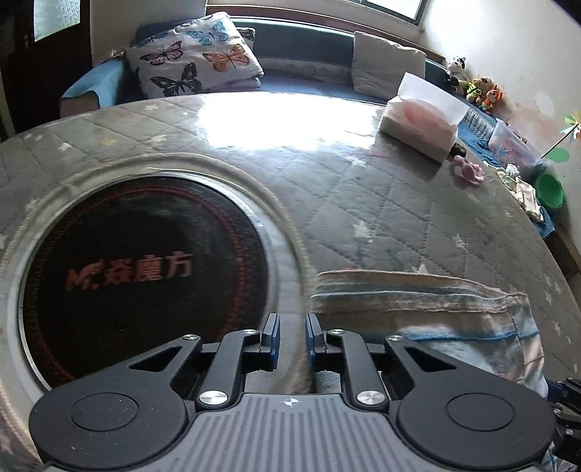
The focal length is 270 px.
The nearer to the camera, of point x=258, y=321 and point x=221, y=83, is point x=258, y=321.
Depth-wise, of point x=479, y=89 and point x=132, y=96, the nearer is point x=132, y=96.
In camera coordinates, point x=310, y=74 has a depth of fifty-six inches.
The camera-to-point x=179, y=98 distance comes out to fourteen inches.
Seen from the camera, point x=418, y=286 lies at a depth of seven inches.
